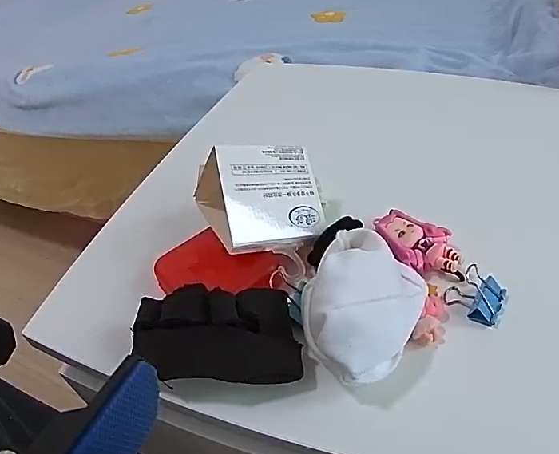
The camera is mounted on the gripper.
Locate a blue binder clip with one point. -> 487,300
